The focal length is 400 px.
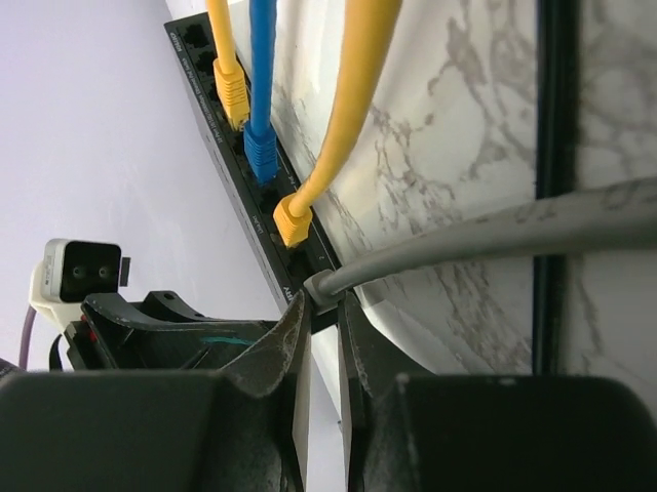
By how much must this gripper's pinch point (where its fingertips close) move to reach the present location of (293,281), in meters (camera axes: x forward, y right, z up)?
(0.012, -0.011, 0.007)

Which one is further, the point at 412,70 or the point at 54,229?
the point at 54,229

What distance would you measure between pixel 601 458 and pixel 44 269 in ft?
1.022

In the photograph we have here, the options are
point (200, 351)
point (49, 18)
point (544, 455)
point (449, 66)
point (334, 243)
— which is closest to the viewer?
point (544, 455)

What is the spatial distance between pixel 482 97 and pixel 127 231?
0.506m

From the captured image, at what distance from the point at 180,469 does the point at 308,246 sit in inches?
5.22

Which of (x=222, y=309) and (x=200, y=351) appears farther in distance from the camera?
(x=222, y=309)

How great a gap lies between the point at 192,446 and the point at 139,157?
50.1 cm

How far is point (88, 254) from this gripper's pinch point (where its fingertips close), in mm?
201

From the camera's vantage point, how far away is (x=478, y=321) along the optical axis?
7.8 centimetres

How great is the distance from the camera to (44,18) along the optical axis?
412 millimetres

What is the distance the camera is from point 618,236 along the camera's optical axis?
41mm

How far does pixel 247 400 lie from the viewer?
0.041m

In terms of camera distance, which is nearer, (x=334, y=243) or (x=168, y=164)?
(x=334, y=243)

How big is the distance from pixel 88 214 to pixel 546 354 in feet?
1.690

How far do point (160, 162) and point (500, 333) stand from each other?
481mm

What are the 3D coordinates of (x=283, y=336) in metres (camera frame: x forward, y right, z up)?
(0.100, -0.011, -0.022)

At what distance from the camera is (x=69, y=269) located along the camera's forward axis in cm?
26.0

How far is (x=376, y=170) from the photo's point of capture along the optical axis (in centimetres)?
9.4

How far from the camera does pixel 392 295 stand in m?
0.120

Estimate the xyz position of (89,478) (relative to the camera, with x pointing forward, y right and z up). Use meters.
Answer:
(0.029, -0.017, -0.017)

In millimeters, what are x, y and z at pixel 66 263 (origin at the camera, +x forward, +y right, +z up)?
(258, -169, -11)

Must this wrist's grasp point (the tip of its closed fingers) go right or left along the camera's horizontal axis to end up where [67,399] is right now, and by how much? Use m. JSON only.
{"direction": "left", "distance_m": 0.020}

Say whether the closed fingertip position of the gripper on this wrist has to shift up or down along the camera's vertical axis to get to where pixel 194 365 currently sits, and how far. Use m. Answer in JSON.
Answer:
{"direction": "down", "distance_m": 0.042}

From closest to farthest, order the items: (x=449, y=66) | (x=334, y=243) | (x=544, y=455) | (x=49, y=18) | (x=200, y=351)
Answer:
(x=544, y=455) < (x=449, y=66) < (x=334, y=243) < (x=200, y=351) < (x=49, y=18)

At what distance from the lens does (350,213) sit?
0.408ft

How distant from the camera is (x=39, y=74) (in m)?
0.421
